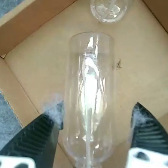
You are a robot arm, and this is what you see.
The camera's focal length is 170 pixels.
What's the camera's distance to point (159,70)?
16.1 cm

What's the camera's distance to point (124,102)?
16.2 cm

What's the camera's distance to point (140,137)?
8.9 cm

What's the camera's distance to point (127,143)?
16.0 cm

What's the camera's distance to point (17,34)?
15.4 cm

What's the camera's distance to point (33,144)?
9.0 cm

